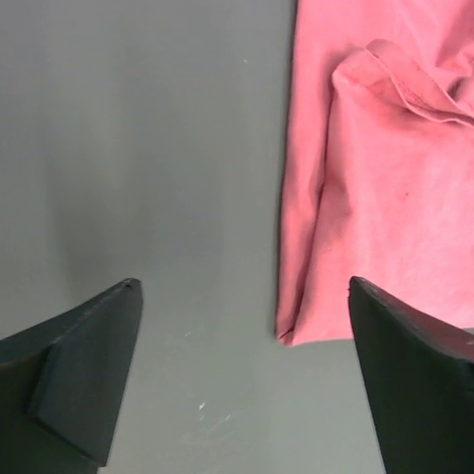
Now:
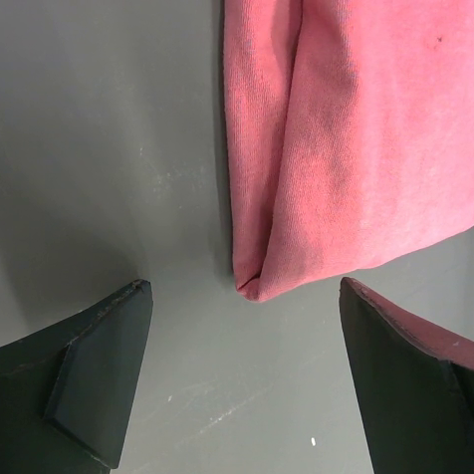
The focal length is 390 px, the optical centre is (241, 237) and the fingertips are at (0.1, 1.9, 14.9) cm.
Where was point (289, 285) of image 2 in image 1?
[313, 335]
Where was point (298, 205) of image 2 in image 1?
[320, 280]
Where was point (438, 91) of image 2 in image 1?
[407, 223]
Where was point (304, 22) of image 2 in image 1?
[326, 180]
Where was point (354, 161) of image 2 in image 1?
[354, 256]
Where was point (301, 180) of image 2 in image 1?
[322, 265]
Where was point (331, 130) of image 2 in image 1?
[340, 238]
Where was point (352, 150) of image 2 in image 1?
[352, 249]
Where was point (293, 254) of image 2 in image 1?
[316, 311]
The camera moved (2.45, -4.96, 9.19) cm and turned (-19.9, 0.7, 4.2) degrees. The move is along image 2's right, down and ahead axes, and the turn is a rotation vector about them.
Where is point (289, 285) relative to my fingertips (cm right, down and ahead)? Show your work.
In image 1: (313, 335)
Lens distortion: small
With the camera's turn undone = (313, 335) rotated by (19.9, -0.7, -4.2) degrees = (308, 192)
Disparity in y = 192 - 285 = -93 px
Pixels from centre = 192 - 237 = -45 px
Depth = (focal length * move down - pixels from centre * move ahead) / disparity = (390 * (-4.96) - (-45) * 9.19) / (-93) = (-1934.4 - (-413.55)) / (-93) = -1520.85 / (-93) = 16.4 cm
Right of the camera = (x - centre x) * depth / focal length = (289 - 241) * 16.4 / 390 = 2.0 cm
Down from the camera = (y - centre y) * depth / focal length = (285 - 237) * 16.4 / 390 = 2.0 cm
From the fingertips = (right, down, depth) - fingertips = (2.0, 2.0, 16.4) - (0.1, 1.9, 14.9) = (1.9, 0.1, 1.5) cm
Between the fingers? maybe
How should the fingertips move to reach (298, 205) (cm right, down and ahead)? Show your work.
In image 1: (320, 280)
Lens distortion: small
With the camera's turn undone = (320, 280) rotated by (19.9, -0.7, -4.2) degrees = (315, 137)
Disparity in y = 137 - 205 = -68 px
Pixels from centre = 137 - 237 = -100 px
Depth = (focal length * move down - pixels from centre * move ahead) / disparity = (390 * (-4.96) - (-100) * 9.19) / (-68) = (-1934.4 - (-919)) / (-68) = -1015.4 / (-68) = 14.9 cm
Right of the camera = (x - centre x) * depth / focal length = (298 - 241) * 14.9 / 390 = 2.2 cm
Down from the camera = (y - centre y) * depth / focal length = (205 - 237) * 14.9 / 390 = -1.2 cm
From the fingertips = (right, down, depth) - fingertips = (2.2, -1.2, 14.9) - (0.1, 1.9, 14.9) = (2.1, -3.1, 0.0) cm
Between the fingers? no
